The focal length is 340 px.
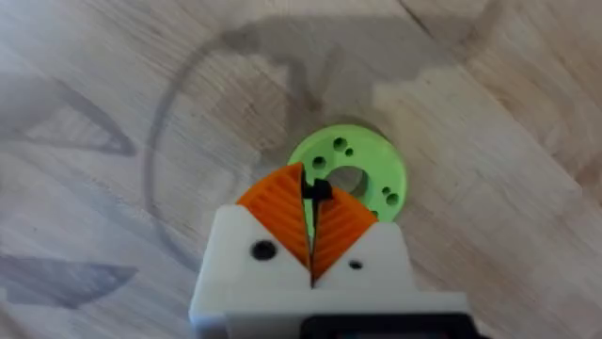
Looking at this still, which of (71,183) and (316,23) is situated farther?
(71,183)

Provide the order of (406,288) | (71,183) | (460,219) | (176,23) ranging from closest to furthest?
1. (406,288)
2. (176,23)
3. (71,183)
4. (460,219)

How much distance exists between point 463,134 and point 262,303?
0.682 feet

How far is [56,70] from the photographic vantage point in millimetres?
225

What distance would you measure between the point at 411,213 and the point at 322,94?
119mm

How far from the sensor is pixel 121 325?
0.961ft

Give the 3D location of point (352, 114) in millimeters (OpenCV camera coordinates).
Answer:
(34, -36, 246)

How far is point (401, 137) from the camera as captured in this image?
0.254 metres

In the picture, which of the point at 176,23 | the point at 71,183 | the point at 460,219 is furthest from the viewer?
the point at 460,219

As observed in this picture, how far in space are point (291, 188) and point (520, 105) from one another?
0.189 meters

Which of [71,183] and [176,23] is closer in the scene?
[176,23]

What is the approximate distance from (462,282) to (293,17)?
0.255m

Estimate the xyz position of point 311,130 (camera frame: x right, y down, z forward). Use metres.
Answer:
(0.005, -0.024, 0.248)

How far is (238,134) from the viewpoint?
246 mm

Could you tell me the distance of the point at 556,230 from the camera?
0.944 ft

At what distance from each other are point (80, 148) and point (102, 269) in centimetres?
10.1

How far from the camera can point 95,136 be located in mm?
241

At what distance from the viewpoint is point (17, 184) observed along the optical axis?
25.0 cm

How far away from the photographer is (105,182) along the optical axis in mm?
252

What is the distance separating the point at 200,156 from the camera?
0.250m

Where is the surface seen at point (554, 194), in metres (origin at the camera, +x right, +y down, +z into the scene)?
(0.201, 0.024, 0.277)
